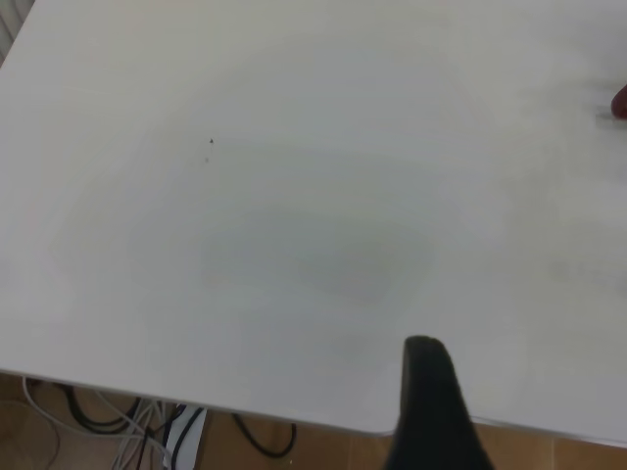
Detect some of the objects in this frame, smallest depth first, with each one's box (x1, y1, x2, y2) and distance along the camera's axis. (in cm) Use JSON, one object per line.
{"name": "white power strip", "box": [166, 405, 207, 470], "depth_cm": 150.6}
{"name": "black cable", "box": [57, 384, 141, 435], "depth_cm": 155.2}
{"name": "black cable", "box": [232, 413, 297, 459], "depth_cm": 155.2}
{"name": "black cable", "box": [156, 404, 186, 446], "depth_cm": 158.2}
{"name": "gray cable", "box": [153, 400, 167, 423], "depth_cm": 159.0}

